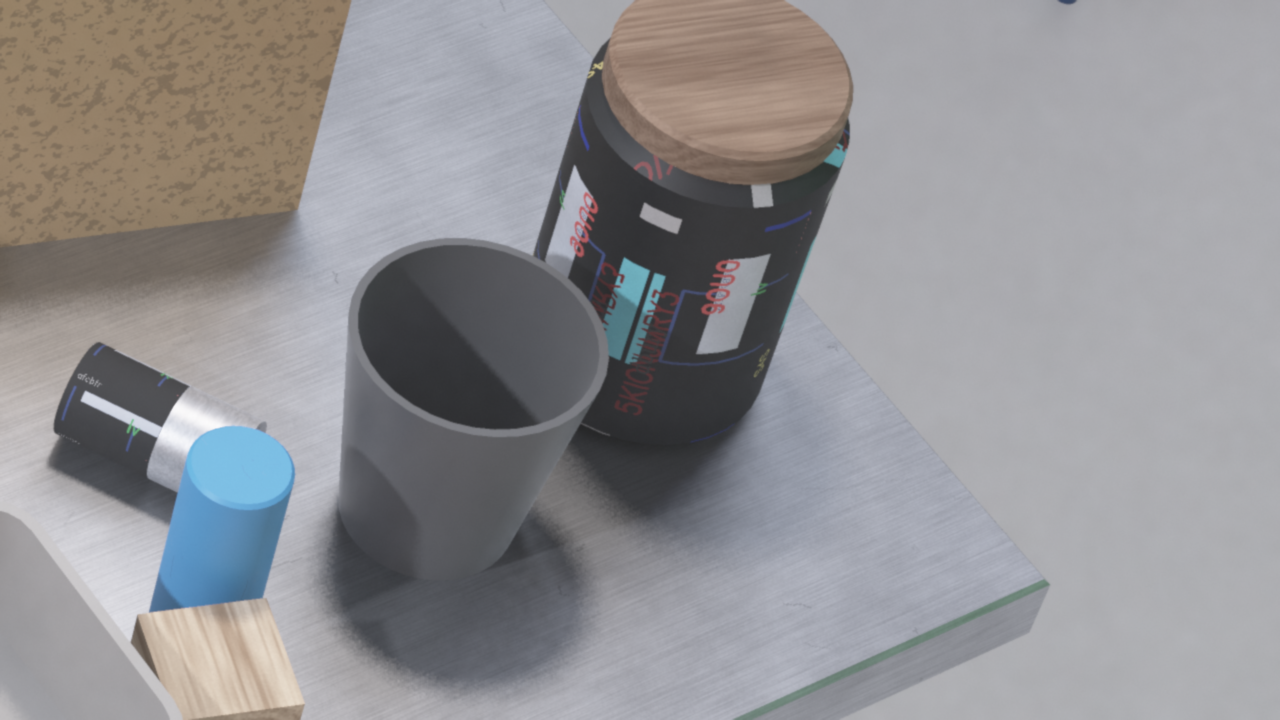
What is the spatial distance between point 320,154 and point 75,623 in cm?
27.3

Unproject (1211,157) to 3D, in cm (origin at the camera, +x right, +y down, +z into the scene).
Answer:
(33.2, -11.8, 304.0)

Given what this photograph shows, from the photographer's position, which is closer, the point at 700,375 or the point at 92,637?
the point at 92,637

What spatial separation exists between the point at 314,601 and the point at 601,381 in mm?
120

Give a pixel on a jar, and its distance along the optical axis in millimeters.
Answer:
(696,203), 1663 millimeters

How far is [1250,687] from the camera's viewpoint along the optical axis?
2.771 metres

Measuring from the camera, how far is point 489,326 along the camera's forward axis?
1.697 meters

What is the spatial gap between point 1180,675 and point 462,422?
1109 mm

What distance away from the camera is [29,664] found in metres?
1.628

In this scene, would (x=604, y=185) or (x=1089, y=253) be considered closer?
(x=604, y=185)

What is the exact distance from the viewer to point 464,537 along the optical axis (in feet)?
5.493

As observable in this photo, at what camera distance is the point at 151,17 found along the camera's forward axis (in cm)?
168.9

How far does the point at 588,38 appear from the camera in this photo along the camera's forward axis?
9.807 feet

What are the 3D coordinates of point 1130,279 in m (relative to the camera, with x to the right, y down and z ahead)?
(0.278, -0.046, 2.957)

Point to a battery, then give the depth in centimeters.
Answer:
(139, 414), 167.4 centimeters

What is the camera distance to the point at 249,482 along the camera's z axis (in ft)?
5.247

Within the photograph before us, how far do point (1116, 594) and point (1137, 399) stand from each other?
0.479 feet

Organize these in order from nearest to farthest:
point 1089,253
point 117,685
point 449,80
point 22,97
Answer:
point 117,685, point 22,97, point 449,80, point 1089,253

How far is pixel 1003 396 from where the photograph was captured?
9.426 ft
